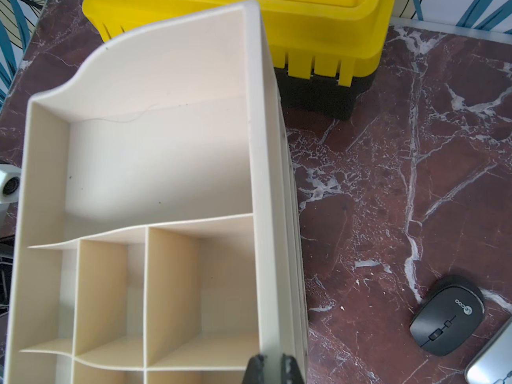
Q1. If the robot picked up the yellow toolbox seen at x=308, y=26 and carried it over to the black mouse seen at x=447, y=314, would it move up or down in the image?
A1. Down.

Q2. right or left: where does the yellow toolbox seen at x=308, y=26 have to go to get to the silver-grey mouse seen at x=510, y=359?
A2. Right.

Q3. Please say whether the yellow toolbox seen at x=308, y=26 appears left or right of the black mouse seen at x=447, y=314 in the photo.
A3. Left.

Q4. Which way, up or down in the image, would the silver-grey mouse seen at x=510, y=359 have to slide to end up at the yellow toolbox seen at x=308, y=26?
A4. Up.

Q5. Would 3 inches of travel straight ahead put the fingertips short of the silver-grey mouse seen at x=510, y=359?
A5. Yes.

